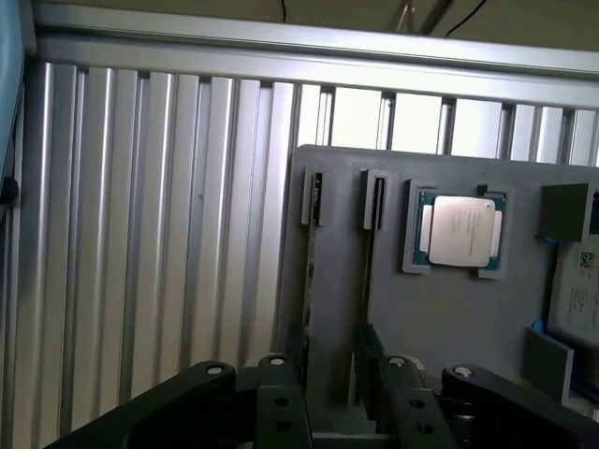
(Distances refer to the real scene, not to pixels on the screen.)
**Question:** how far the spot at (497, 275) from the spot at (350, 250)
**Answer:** approximately 9.1 cm

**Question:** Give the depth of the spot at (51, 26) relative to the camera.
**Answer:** approximately 23.7 cm

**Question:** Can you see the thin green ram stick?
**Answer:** yes

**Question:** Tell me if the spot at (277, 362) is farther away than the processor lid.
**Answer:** no

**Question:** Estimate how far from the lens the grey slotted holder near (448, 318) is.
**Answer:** approximately 23.9 cm

